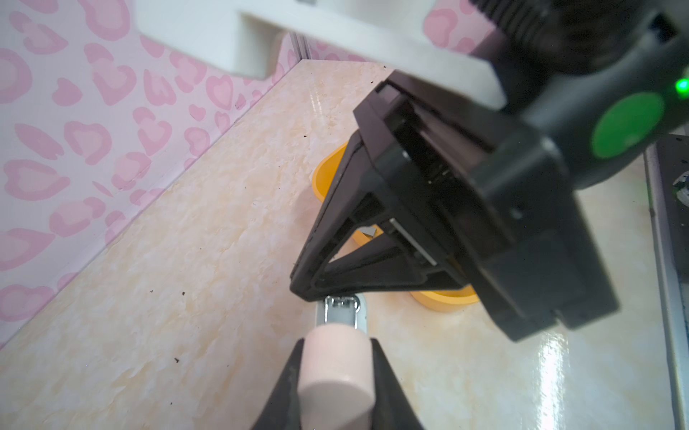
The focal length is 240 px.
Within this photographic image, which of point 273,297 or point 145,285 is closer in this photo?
point 273,297

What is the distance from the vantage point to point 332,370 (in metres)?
0.06

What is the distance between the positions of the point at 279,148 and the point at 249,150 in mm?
70

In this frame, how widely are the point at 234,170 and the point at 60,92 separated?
0.26 m

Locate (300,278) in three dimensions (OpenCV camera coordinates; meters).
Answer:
(-0.017, 0.029, 0.117)

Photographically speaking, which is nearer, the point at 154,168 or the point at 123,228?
the point at 123,228

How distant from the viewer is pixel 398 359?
24.4cm

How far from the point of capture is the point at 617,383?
0.20 metres

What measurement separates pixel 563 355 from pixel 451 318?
95mm

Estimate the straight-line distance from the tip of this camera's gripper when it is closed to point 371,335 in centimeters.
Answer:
18.6

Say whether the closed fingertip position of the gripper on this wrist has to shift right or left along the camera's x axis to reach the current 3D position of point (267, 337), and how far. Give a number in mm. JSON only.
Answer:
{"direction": "left", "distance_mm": 78}

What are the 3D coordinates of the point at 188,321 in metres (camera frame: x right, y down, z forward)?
(-0.192, 0.131, 0.314)

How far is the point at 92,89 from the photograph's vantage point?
1.267ft

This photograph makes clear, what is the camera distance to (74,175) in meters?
0.40

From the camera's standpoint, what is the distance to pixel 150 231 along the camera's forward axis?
1.397ft

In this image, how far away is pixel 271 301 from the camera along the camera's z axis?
0.31 m

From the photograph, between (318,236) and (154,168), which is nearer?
(318,236)

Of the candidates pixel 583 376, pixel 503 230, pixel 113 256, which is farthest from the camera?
pixel 113 256

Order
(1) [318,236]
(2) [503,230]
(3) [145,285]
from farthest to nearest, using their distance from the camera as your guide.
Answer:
(3) [145,285]
(1) [318,236]
(2) [503,230]

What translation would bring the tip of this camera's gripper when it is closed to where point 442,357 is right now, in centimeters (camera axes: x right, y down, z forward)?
(10.7, 8.1, 14.4)

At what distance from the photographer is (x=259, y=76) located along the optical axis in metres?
0.06

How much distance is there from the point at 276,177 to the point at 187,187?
18.7 centimetres

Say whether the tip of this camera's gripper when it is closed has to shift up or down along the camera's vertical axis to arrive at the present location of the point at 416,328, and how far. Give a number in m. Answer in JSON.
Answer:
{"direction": "down", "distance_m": 0.063}

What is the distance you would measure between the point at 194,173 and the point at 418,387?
51.3 cm

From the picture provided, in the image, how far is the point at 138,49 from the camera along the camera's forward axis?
420 mm

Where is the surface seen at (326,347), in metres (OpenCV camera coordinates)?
(-0.003, 0.035, 0.068)

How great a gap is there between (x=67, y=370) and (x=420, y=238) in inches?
18.74
